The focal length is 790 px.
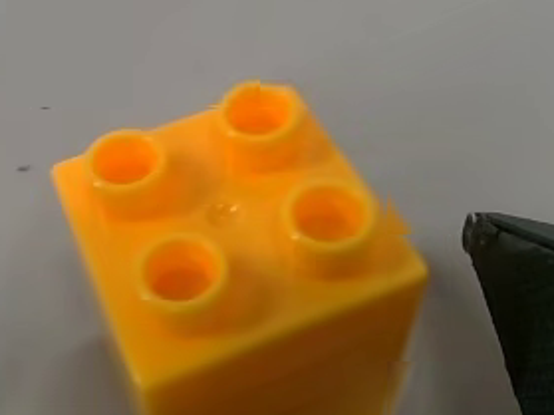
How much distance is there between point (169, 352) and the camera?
3.08 inches

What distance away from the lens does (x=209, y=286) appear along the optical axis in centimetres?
8.1

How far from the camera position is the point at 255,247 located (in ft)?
0.281

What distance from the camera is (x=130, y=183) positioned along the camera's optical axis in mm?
86

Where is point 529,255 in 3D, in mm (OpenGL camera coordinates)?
(27, -5, -93)

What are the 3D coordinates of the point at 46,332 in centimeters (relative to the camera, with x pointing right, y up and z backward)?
(-3.3, -1.8, -10.8)

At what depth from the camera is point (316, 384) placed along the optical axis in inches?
3.60

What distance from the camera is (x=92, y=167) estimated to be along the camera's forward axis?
0.289 feet

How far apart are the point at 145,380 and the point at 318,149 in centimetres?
3.4

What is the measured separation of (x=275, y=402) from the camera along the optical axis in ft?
0.296

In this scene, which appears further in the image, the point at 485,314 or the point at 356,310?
the point at 485,314

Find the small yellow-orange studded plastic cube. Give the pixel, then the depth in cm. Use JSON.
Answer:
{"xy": [237, 284], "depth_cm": 8.3}

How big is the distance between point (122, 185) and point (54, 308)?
0.028 meters

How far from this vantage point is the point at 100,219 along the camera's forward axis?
8.9 cm
